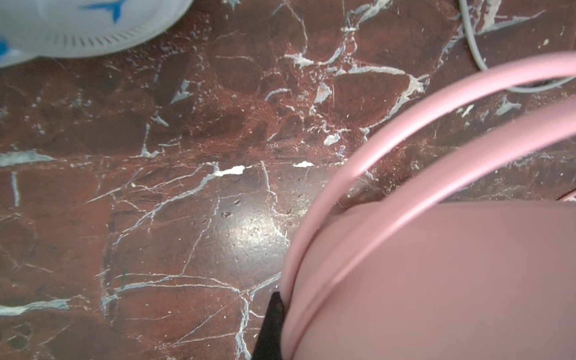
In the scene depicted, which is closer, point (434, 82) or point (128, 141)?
point (128, 141)

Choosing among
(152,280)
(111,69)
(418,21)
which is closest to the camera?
(111,69)

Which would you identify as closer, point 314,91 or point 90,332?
point 314,91

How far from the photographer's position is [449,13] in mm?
155

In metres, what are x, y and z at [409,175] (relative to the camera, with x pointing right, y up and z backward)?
(0.104, 0.004, -0.191)

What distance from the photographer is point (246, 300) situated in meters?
0.197

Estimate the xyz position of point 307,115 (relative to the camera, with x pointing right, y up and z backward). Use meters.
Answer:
(0.014, 0.043, -0.159)

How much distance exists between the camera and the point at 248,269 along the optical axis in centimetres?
18.8

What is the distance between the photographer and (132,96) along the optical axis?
13.5 cm

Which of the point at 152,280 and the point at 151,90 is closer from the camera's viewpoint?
the point at 151,90

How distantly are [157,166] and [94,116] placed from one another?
43 mm

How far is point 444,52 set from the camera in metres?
0.163

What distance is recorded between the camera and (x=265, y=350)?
0.065 meters

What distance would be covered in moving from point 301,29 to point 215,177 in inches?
4.32

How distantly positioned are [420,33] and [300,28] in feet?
0.288

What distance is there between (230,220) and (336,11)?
154mm

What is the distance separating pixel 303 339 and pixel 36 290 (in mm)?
212

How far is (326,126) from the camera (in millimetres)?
164

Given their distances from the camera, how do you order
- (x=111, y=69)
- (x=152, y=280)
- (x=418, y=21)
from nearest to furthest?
(x=111, y=69)
(x=418, y=21)
(x=152, y=280)

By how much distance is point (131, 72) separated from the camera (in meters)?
0.132

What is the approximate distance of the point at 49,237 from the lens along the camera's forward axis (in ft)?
0.497

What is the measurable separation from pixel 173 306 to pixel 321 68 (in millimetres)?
209

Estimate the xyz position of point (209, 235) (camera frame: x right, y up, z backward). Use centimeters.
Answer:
(-6.1, -4.0, -17.3)
